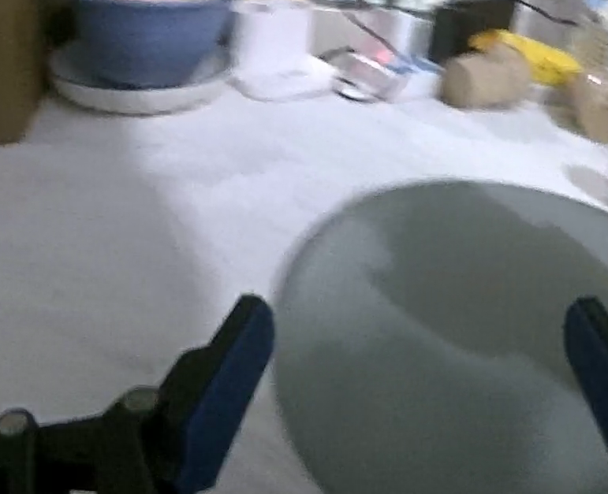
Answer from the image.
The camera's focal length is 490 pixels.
Pixel x=21, y=313 appears at a camera distance of 201 mm.
Pixel x=481, y=290 appears at a camera distance of 254 mm.
Pixel x=19, y=92 appears at a camera distance of 294 mm.
Pixel x=50, y=407 appears at a camera distance of 169 mm.
Pixel x=150, y=370 appears at a camera distance of 193 mm.
